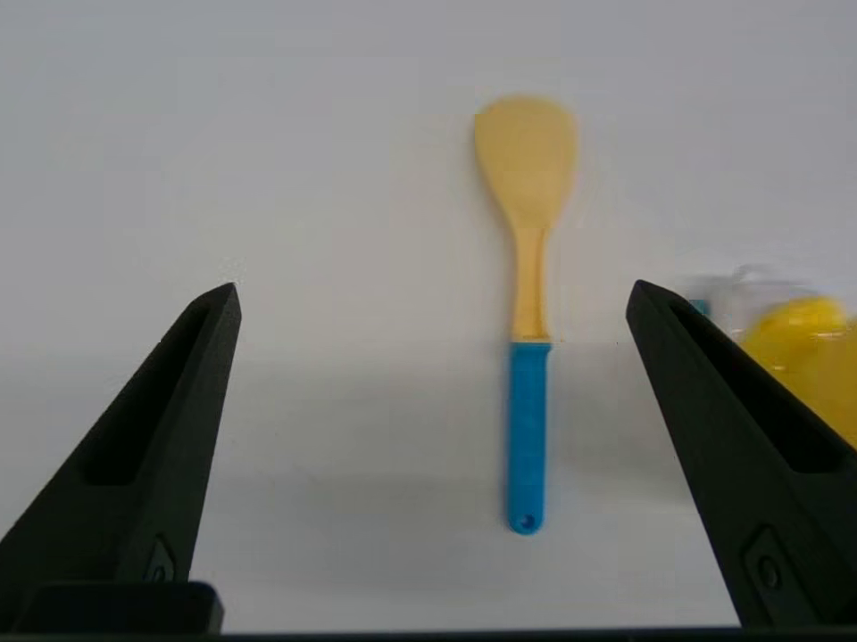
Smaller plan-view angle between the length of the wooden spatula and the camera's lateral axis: 89°
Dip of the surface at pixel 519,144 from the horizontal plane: 5°
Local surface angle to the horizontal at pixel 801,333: 38°
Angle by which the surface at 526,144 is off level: 3°
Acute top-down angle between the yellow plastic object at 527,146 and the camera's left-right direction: 89°
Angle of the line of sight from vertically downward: 4°
